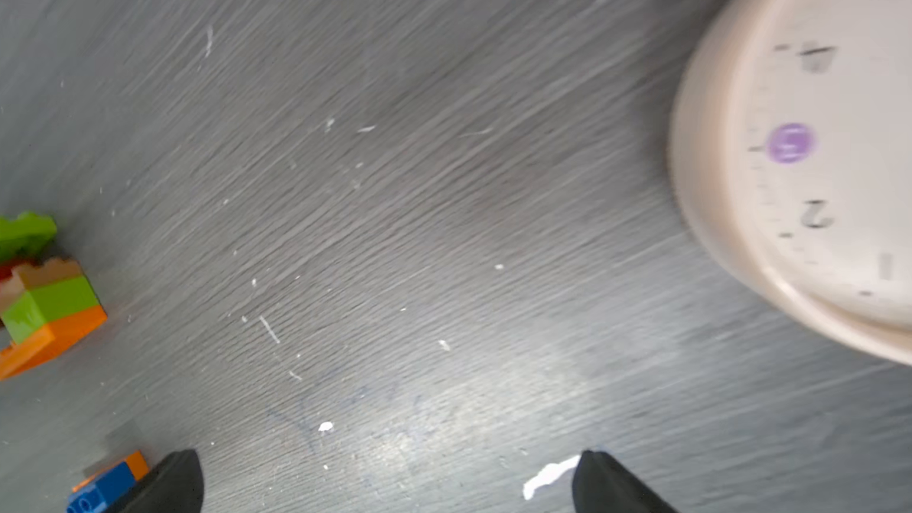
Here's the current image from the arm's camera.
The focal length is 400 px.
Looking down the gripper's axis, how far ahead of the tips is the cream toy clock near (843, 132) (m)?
0.042 metres
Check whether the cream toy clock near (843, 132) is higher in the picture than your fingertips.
yes
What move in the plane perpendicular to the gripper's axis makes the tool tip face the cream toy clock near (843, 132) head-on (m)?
0.114 metres to the right / 0.066 metres up
